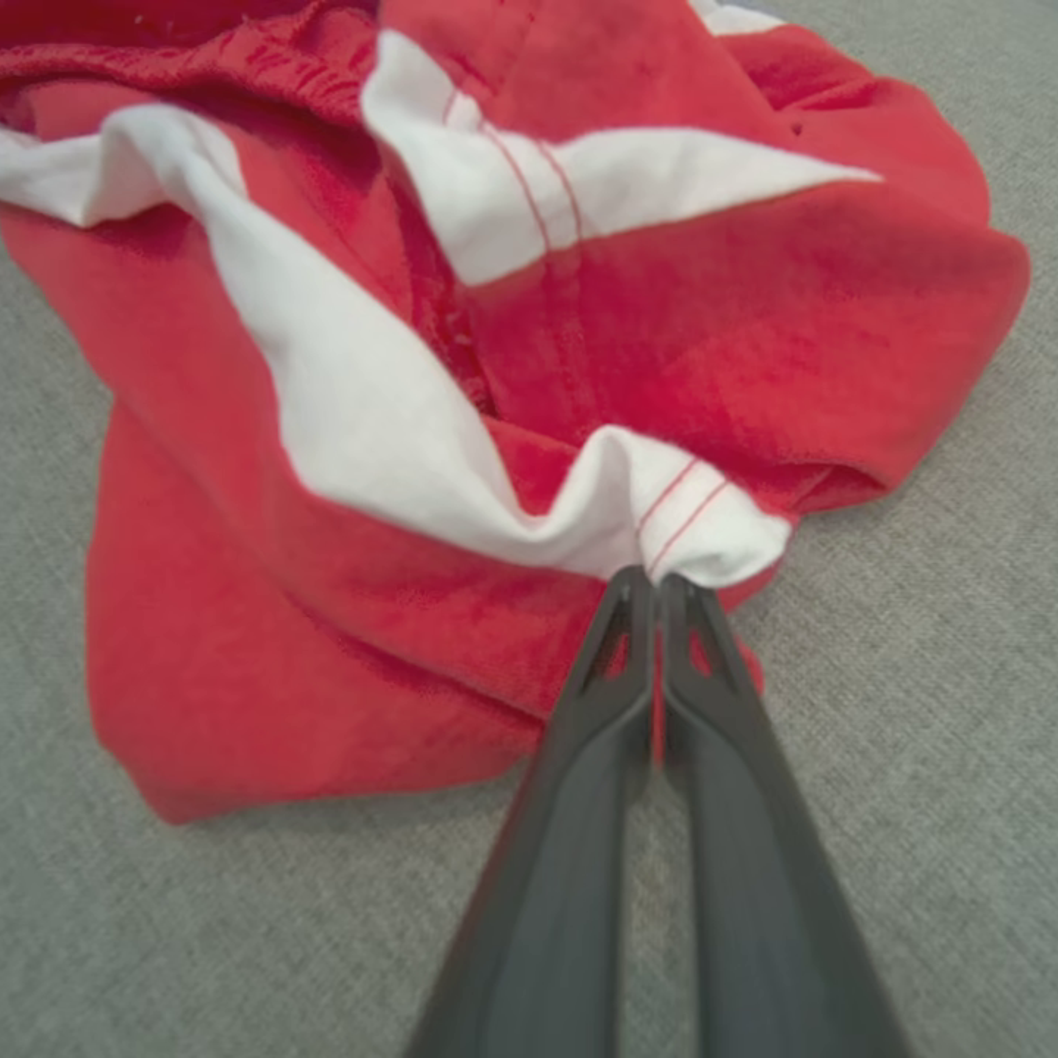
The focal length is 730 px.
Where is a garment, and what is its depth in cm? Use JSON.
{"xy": [660, 188], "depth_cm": 10.1}
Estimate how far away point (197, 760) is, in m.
0.103
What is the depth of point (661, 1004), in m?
0.111
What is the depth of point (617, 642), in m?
0.091
